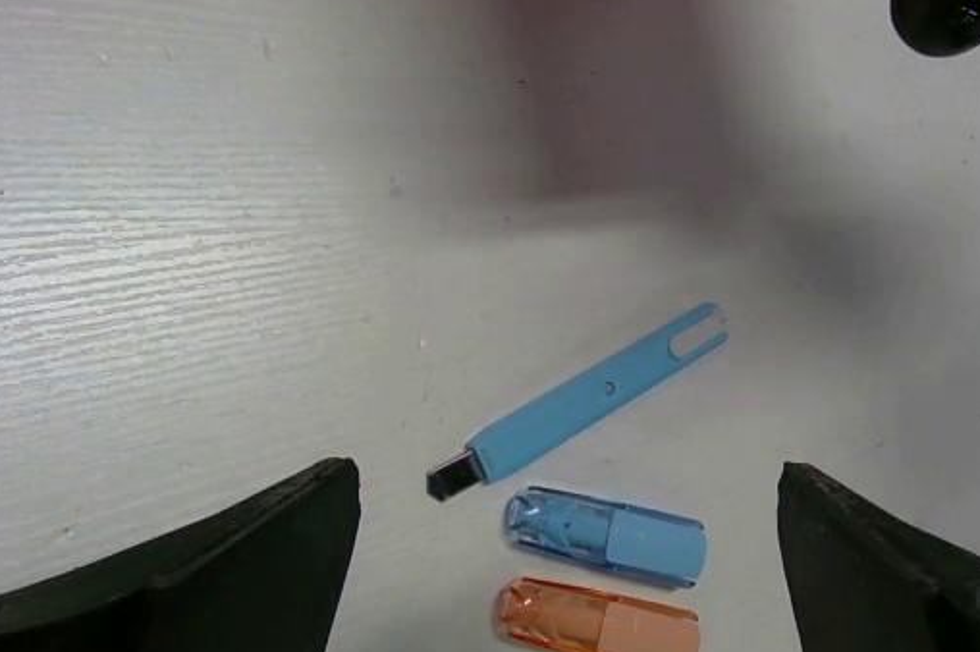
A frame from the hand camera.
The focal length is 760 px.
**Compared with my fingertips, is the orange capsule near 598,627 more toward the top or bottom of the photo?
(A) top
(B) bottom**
(B) bottom

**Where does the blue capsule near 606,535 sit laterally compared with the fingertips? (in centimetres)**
1.0 centimetres to the right

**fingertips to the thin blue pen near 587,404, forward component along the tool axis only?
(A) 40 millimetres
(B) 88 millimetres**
(B) 88 millimetres

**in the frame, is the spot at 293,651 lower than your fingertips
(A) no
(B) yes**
(B) yes

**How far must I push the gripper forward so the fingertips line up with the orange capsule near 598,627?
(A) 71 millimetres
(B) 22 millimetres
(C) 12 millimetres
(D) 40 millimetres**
(B) 22 millimetres

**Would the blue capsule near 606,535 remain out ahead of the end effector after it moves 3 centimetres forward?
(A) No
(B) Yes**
(B) Yes

